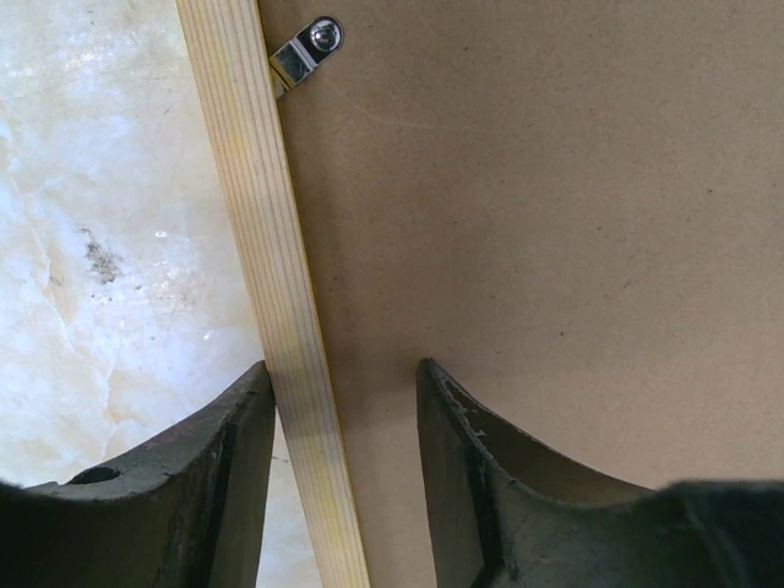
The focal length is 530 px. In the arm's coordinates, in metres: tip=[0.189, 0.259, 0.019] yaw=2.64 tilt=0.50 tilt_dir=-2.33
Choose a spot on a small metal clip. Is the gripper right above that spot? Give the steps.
Small metal clip: at (316, 42)
Going straight down, the gripper lands at: (347, 369)
Offset right in the image ≈ -0.007 m
Offset up in the image ≈ 0.083 m
Image right, in the arm's axes = (cos(yaw), sin(yaw)) = (cos(2.64), sin(2.64)) = (-0.877, 0.481)
Image up, in the arm's axes = (-sin(yaw), cos(yaw)) = (-0.481, -0.877)
Move = offset right · image right + offset up · image up = -0.007 · (-0.877, 0.481) + 0.083 · (-0.481, -0.877) = (-0.034, -0.076) m
Goal = tip + move = (0.189, 0.259) + (-0.034, -0.076) = (0.155, 0.183) m
Length of the move = √((-0.034)² + (-0.076)²) = 0.083 m
Lined up (within 0.02 m)? 0.083 ≥ 0.02, so no
